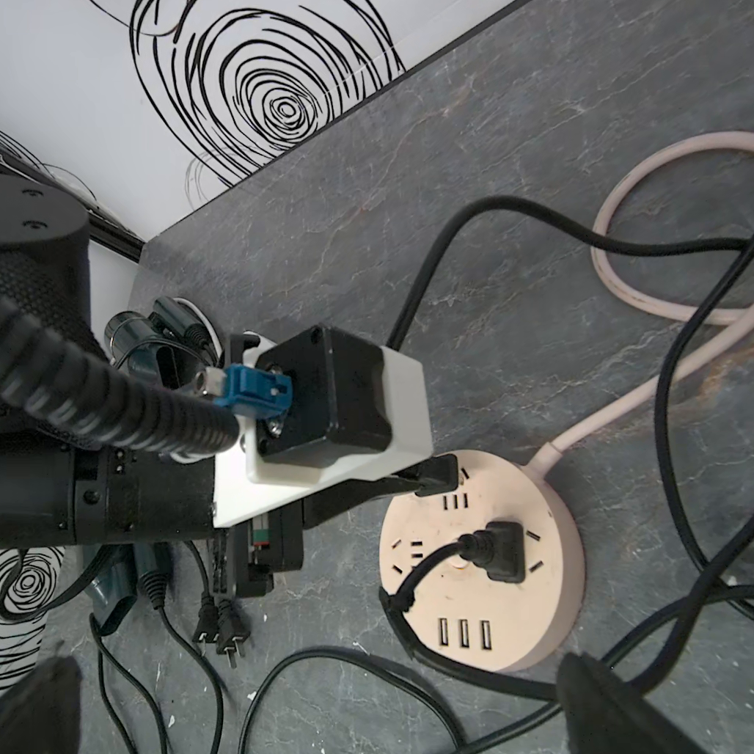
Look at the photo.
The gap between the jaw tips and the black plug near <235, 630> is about 34 centimetres.
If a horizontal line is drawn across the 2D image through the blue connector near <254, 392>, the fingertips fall below it.
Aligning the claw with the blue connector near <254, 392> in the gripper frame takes 2 centimetres to the left and 3 centimetres up.
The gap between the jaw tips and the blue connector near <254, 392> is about 6 centimetres.
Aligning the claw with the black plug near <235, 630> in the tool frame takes 7 centimetres to the left and 25 centimetres down.
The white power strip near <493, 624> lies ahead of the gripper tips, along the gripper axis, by 11 centimetres.
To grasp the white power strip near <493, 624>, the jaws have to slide right.
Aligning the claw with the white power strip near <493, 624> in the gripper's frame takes 9 centimetres to the right and 12 centimetres down.
